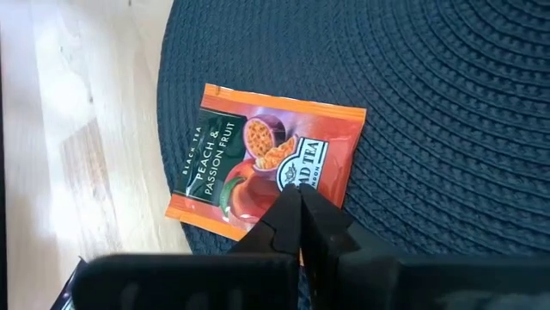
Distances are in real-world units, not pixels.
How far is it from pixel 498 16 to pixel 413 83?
0.123ft

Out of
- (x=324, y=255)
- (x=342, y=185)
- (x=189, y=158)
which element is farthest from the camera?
(x=189, y=158)

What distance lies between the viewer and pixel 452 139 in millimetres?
95

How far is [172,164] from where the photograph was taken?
0.133m

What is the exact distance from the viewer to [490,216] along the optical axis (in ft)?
0.275

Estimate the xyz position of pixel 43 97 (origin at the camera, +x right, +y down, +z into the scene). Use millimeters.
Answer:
(-160, -39, 190)

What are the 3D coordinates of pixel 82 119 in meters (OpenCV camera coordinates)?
(-0.118, -0.021, 0.170)

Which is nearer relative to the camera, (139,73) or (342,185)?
(342,185)

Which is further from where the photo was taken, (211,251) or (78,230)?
(78,230)

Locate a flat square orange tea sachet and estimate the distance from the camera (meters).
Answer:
[261, 164], 0.115 meters

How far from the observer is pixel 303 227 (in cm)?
8.6

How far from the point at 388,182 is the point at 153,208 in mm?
105

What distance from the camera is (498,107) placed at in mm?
93

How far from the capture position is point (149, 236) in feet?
0.427

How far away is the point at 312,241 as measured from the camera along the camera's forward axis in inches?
3.14

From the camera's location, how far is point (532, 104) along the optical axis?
9.1 centimetres

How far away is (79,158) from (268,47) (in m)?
0.127

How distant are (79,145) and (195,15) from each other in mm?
103
